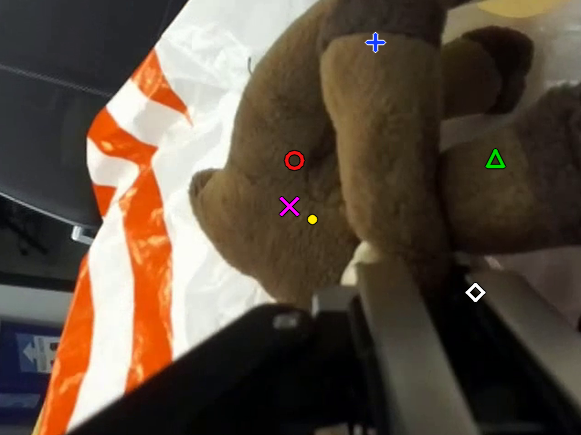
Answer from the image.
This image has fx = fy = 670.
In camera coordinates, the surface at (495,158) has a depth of 0.129 m.
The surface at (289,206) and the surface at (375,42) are 0.050 m apart.
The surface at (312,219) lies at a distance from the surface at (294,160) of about 0.015 m.
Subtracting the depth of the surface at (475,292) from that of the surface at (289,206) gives 0.035 m.
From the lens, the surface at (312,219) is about 0.167 m away.
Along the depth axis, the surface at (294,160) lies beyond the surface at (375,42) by 0.030 m.
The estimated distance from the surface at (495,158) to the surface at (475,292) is 0.027 m.
